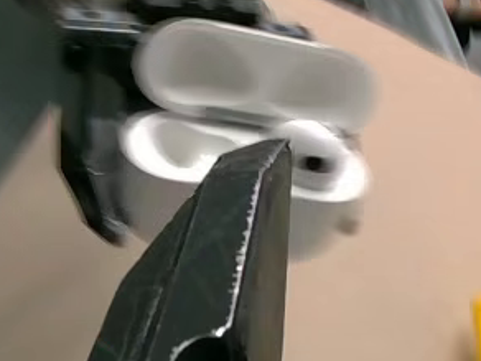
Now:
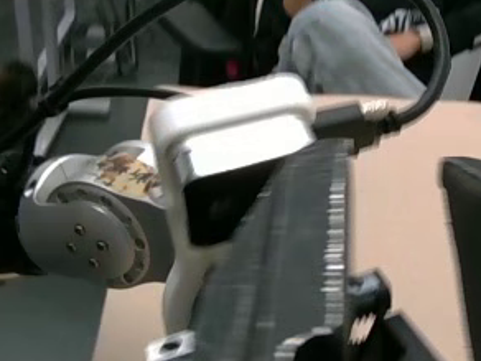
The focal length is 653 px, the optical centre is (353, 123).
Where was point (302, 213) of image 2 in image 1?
on the gripper
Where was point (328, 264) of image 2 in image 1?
on the gripper
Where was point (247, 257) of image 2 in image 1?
on the gripper
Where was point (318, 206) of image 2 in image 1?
on the gripper
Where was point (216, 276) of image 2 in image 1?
on the gripper
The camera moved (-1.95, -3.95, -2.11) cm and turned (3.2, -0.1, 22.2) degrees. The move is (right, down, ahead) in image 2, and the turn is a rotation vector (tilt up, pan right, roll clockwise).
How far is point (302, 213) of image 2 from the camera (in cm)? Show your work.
In image 1: it moves with the camera, so can't triangulate
Depth by eye ≈ 7.2 cm
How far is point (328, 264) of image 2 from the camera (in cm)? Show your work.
In image 1: it moves with the camera, so can't triangulate
Depth by eye ≈ 6.5 cm
